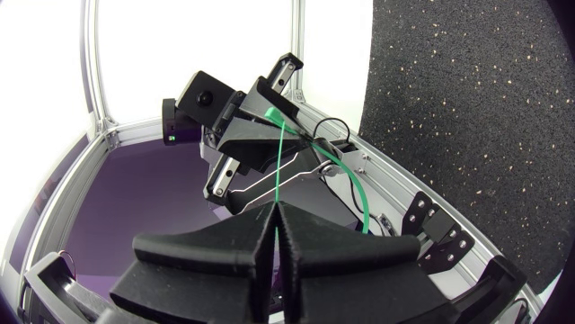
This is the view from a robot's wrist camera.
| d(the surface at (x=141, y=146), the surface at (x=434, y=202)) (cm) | 285.6 |
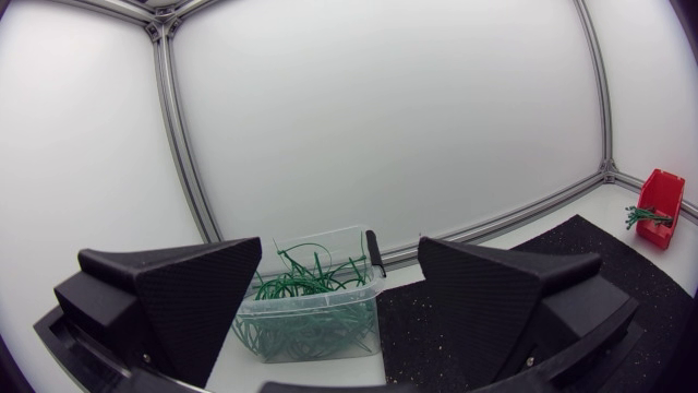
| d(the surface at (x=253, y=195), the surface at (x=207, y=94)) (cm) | 27.6 |
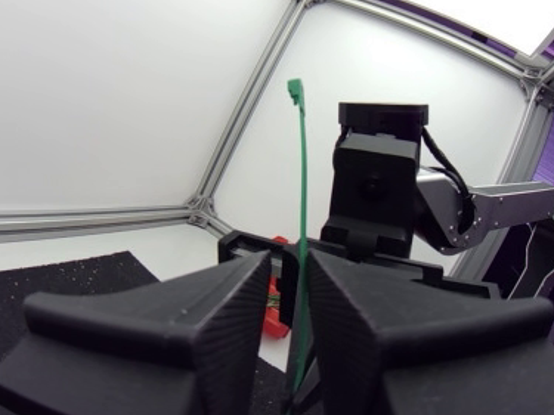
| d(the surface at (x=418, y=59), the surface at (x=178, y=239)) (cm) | 76.5 |
